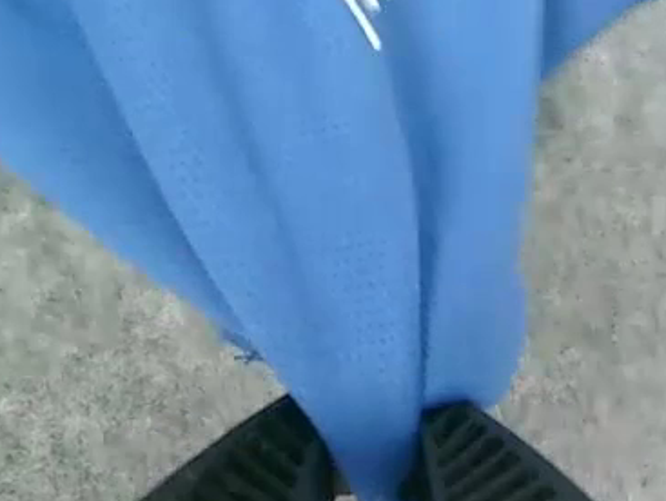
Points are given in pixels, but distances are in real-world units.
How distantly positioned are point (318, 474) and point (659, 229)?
0.186m

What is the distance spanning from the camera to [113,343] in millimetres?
226

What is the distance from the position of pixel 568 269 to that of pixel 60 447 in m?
0.156

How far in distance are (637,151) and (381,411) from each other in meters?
0.160

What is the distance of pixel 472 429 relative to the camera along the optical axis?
11.4cm

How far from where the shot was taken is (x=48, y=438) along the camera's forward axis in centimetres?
23.1

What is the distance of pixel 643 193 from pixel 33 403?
187 millimetres

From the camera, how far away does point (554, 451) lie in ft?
0.913

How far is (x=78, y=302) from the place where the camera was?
220mm

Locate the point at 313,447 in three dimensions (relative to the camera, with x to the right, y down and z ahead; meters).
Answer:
(-0.003, 0.027, 0.114)

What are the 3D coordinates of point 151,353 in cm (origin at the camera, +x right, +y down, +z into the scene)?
(-4.9, 2.8, 23.0)

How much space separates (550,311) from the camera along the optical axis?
0.846 feet

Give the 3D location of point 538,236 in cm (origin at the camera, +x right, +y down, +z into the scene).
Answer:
(6.3, -0.4, 24.7)

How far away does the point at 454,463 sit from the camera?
0.106m

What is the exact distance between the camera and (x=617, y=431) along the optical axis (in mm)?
282

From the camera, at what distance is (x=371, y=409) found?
0.123 meters
